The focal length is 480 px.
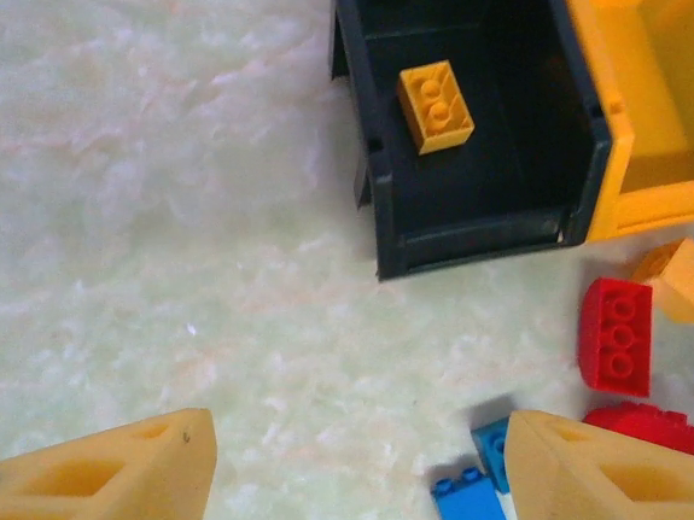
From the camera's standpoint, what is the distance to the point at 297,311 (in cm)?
27.9

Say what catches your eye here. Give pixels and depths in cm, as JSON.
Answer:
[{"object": "yellow lego", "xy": [436, 106], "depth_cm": 28.5}, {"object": "black bin", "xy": [385, 227], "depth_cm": 23.3}]

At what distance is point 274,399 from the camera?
26.8 centimetres

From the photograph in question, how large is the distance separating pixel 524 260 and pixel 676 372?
0.114 m

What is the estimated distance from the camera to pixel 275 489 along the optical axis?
25.8 centimetres

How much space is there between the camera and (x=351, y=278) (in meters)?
0.285

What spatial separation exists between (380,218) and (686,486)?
17.7cm

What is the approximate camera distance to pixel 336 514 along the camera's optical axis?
0.257 meters

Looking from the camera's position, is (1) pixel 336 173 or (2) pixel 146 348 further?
(1) pixel 336 173

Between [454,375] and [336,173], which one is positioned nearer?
[454,375]

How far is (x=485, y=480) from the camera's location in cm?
25.0

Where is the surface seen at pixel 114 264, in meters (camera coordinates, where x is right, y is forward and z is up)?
(-0.137, 0.279, -0.003)

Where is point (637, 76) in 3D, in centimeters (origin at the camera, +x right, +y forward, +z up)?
(20.3, 32.3, 12.8)

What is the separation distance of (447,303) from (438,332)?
18 mm

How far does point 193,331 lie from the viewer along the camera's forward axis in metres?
0.274

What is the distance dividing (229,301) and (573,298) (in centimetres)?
20.9

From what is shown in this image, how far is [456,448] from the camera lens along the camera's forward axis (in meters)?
0.267
